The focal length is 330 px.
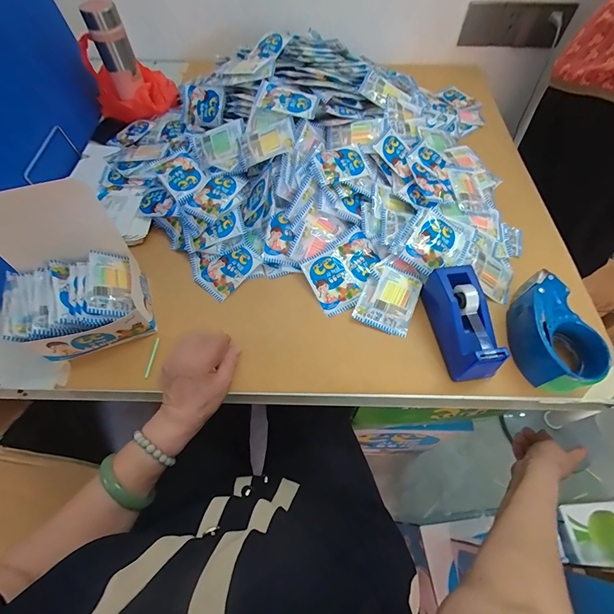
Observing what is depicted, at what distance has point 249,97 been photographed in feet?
1.95

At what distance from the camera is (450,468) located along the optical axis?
3.417ft

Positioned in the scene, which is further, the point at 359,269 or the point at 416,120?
the point at 416,120

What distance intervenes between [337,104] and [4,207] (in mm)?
519

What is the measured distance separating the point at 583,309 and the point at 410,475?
2.565ft

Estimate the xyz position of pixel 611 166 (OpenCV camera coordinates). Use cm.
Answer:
(66.6, -30.7, 73.0)

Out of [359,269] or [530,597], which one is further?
[359,269]

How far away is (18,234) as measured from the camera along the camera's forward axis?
43.3 centimetres

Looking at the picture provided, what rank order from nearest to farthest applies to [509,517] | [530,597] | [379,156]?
[530,597]
[509,517]
[379,156]

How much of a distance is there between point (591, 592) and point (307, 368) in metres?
0.39

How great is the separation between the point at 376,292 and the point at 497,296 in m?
0.20

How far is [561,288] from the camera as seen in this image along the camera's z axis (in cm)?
46.8

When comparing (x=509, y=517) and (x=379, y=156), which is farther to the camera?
(x=379, y=156)

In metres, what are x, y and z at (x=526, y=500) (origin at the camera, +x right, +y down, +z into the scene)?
(0.277, 0.244, 0.422)

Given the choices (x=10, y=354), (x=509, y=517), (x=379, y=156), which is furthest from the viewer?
(x=379, y=156)

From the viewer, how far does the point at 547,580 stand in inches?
12.83

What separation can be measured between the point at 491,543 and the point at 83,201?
63.4 centimetres

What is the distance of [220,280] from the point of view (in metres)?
0.54

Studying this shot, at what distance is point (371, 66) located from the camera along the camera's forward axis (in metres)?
0.64

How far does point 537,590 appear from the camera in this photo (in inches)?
12.54

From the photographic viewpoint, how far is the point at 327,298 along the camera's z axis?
0.53m

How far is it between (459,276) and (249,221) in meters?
0.33

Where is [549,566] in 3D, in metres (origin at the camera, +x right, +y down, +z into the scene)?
(0.246, 0.262, 0.338)
